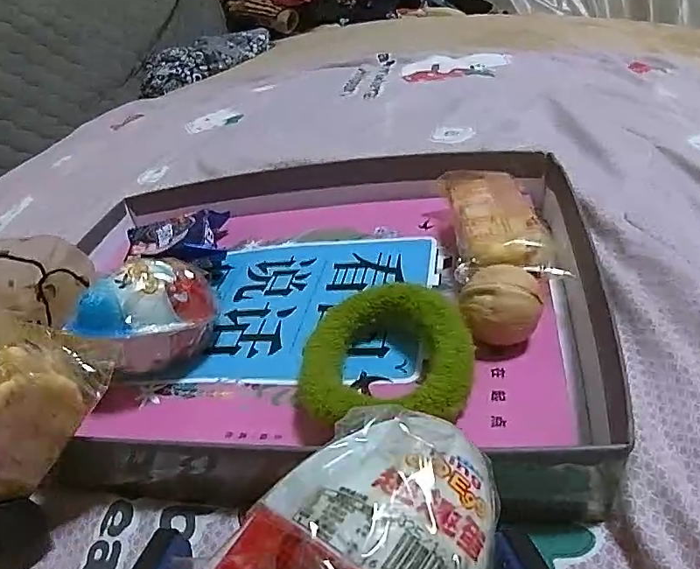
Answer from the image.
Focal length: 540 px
Camera distance of the blue wrapper at <180, 235>? Round it. Use a full sentence.
The camera's distance to the blue wrapper at <180, 235> comes out to 31 centimetres.
Find the depth of the cake packet at <491, 218>. Round it. Use a full sentence.
The distance from the camera to the cake packet at <491, 218> is 25 centimetres.
Could you work out the distance between the blue wrapper at <180, 235> and the blue-and-white ball at <147, 310>? Round it. Use a full sentence.
distance from the blue wrapper at <180, 235> to the blue-and-white ball at <147, 310> is roughly 10 centimetres
what is distance of the green scrunchie at <387, 347> to the camera
Round it. Use a full sentence.
From the look of it, the green scrunchie at <387, 347> is 23 centimetres from the camera.
Length of the straight line joining the cake packet at <491, 218> and the walnut at <500, 299>? Round it. Use a full sentence.
The segment joining the cake packet at <491, 218> and the walnut at <500, 299> has a length of 7 centimetres.
Check the photo: how much farther is the blue-and-white ball at <147, 310> than the wrapped red-and-white egg toy at <348, 564>? Round it. Use a full sentence.
The additional distance from the camera to the blue-and-white ball at <147, 310>, beyond the wrapped red-and-white egg toy at <348, 564>, is 14 centimetres.
Find the distance between the walnut at <500, 299> and the camera. Round it. Use a full sentence.
From where the picture was taken, the walnut at <500, 299> is about 20 centimetres away.
Let me know the depth of the spot at <206, 465>. Round it. Use a full sentence.
The camera sees the spot at <206, 465> at a depth of 17 centimetres.
